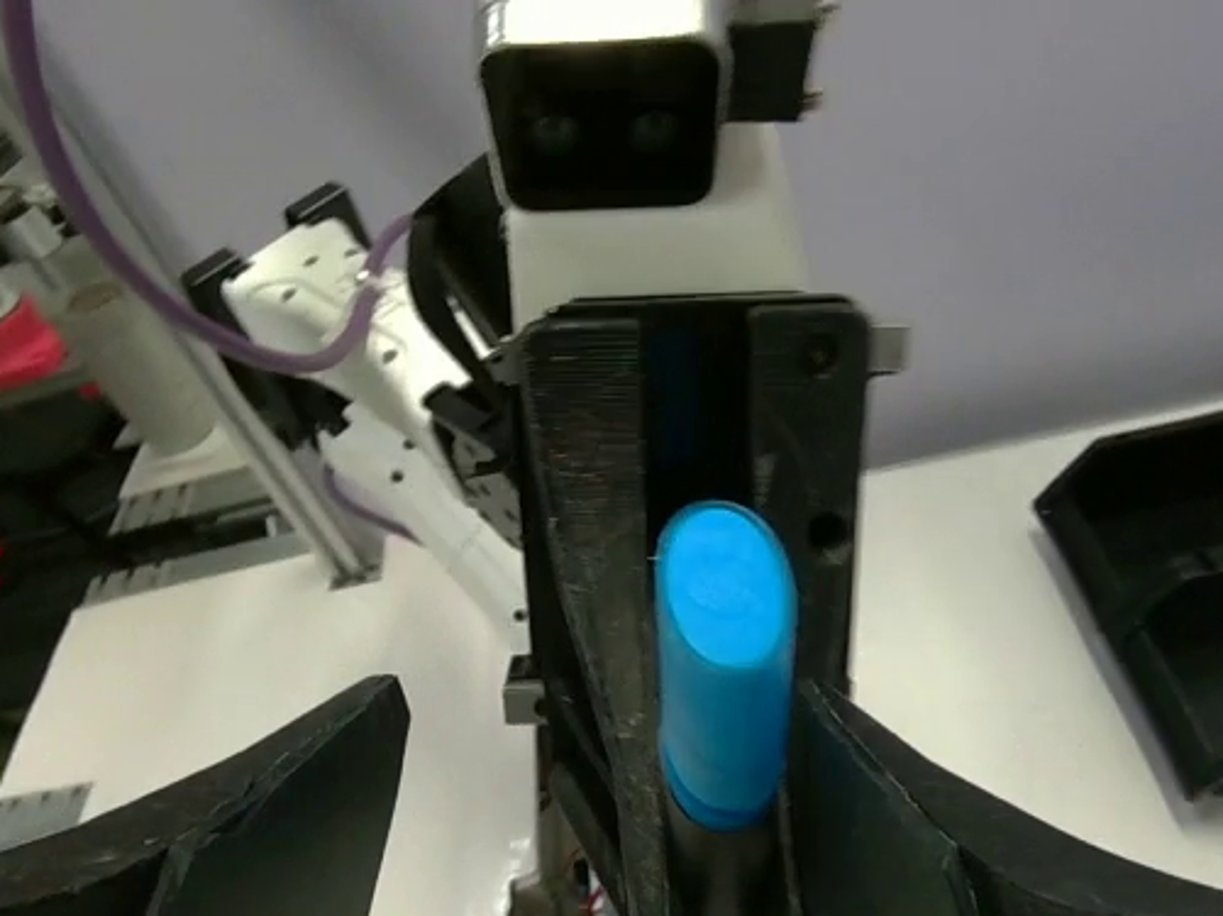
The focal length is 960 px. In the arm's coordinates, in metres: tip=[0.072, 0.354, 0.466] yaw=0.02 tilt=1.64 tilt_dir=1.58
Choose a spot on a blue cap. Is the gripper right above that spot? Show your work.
Blue cap: at (723, 572)
Where the gripper would land: (613, 751)
Gap right in the picture ≈ 0.026 m
Gap up in the picture ≈ -0.014 m (as if seen from straight overhead; perspective puts the point's pixel above the landing spot)
Picture right, in the arm's axes = (cos(yaw), sin(yaw)) = (cos(0.02), sin(0.02)) = (1.000, 0.020)
Picture up, in the arm's axes = (-sin(yaw), cos(yaw)) = (-0.020, 1.000)
Move = gap right * picture right + gap up * picture up = 0.026 * (1.000, 0.020) + (-0.014) * (-0.020, 1.000) = (0.026, -0.013) m
Goal = tip + move = (0.072, 0.354) + (0.026, -0.013) = (0.098, 0.341) m
Distance to move = sqrt(0.026^2 + (-0.013)^2) = 0.029 m
Lined up (within 0.02 m)? 0.029 >= 0.02, so no
